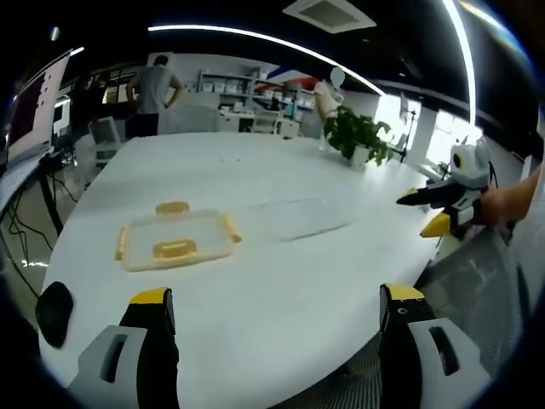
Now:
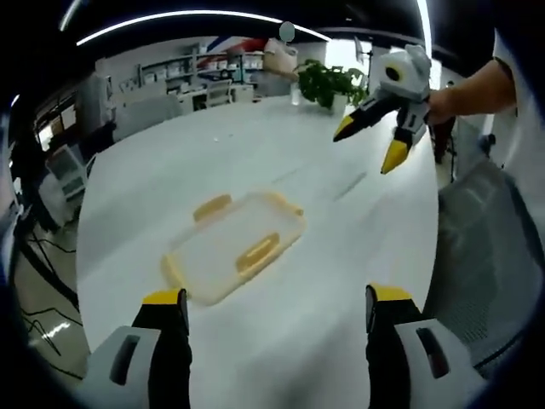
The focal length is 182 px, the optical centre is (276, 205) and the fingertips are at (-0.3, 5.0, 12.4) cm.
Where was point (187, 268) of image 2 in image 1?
[132, 241]
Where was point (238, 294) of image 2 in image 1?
[148, 273]
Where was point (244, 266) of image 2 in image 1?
[160, 254]
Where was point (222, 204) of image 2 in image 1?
[180, 209]
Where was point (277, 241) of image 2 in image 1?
[193, 249]
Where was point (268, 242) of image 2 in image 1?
[183, 245]
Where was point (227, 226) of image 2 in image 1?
[176, 227]
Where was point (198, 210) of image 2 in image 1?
[159, 205]
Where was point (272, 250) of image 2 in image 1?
[188, 254]
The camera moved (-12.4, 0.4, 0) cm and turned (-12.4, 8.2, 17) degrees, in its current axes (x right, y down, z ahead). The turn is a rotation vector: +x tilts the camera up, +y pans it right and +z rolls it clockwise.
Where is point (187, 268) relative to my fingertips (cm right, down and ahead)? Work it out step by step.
Match in image 1: (132, 241)
Lens distortion: too large to triangulate
Depth ≈ 19.5 cm
Right of the camera ≈ -11.0 cm
Down from the camera ≈ 7.8 cm
Offset = (right, down, depth) - fingertips = (-11.0, 7.8, 19.5) - (-0.3, 5.0, 12.4) = (-10.7, 2.8, 7.1) cm
Between the fingers? no
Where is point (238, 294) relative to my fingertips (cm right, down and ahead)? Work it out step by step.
Match in image 1: (148, 273)
Lens distortion: too large to triangulate
Depth ≈ 17.6 cm
Right of the camera ≈ -4.2 cm
Down from the camera ≈ 9.6 cm
Offset = (right, down, depth) - fingertips = (-4.2, 9.6, 17.6) - (-0.3, 5.0, 12.4) = (-3.9, 4.6, 5.2) cm
Between the fingers? no
